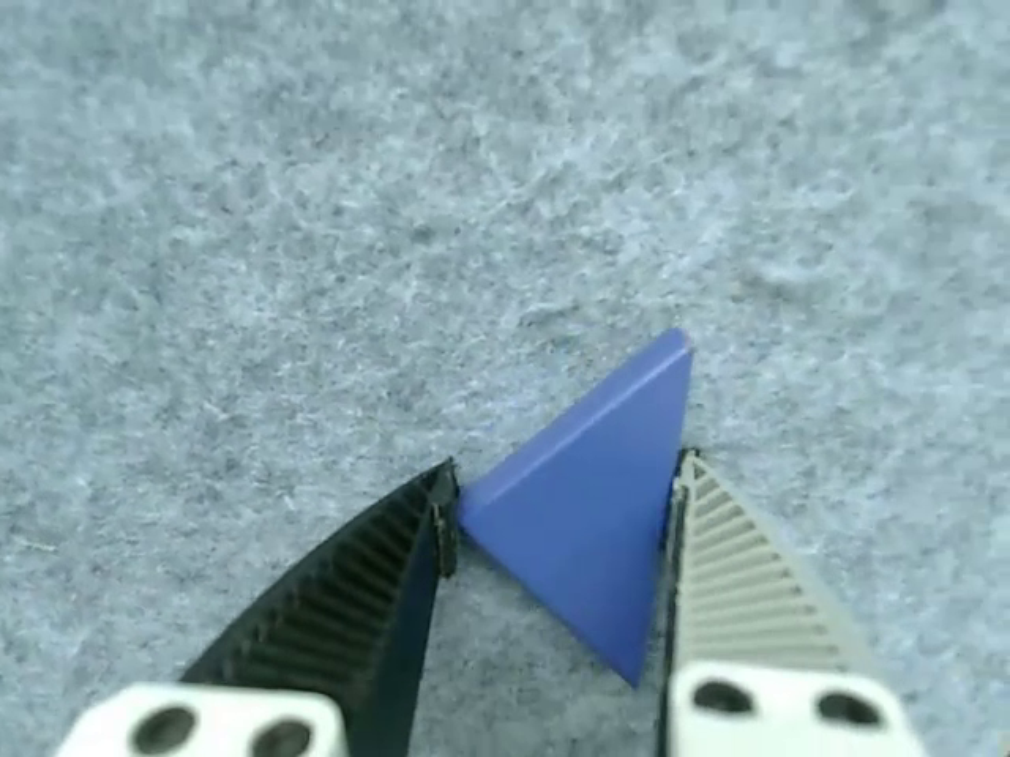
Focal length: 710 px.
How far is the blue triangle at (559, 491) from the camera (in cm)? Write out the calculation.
Physical size ≈ 3.0 cm
Endpoints: (481, 479), (668, 509)
Apparent size = sqrt((668 - 481)^2 + (509 - 479)^2) = 189 px
Distance = focal length * physical size / apparent size = 710 * 3.0 / 189 = 11.3 cm
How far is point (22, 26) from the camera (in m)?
0.090
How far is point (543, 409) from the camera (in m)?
0.111
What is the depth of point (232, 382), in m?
0.109
